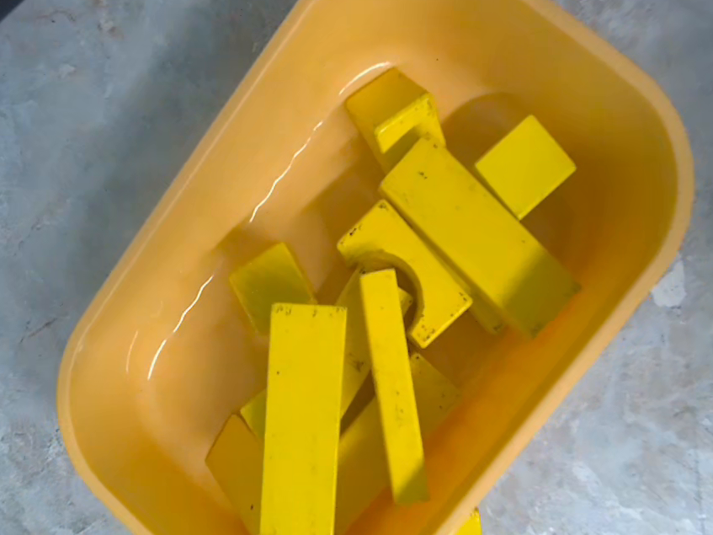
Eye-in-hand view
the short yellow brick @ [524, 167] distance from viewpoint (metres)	0.239
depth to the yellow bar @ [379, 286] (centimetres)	23.2
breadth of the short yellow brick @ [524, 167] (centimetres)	3.2
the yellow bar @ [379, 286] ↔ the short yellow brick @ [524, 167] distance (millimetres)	79
